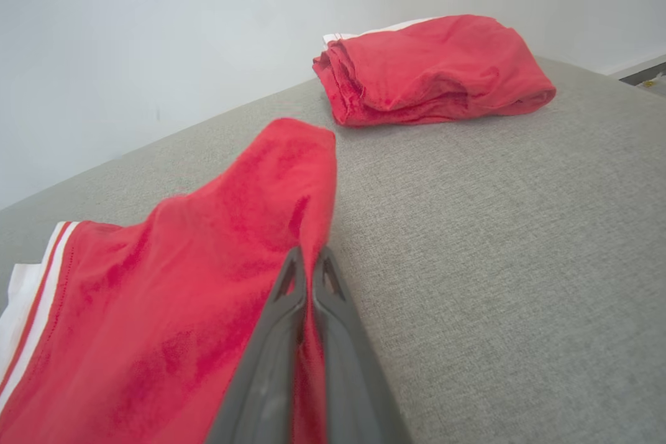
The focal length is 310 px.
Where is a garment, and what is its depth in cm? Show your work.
Pixel: (448, 69)
Edge pixels: (321, 81), (534, 60)
Size in pixels = √((534 − 321)² + (81 − 60)²) = 214 px
Real size ≈ 15.7 cm
Depth = focal length × real size ÷ size in pixels = 310 × 15.7 ÷ 214 = 22.7 cm
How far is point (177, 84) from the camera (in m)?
0.536
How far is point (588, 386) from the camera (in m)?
0.111
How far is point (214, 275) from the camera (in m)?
0.149
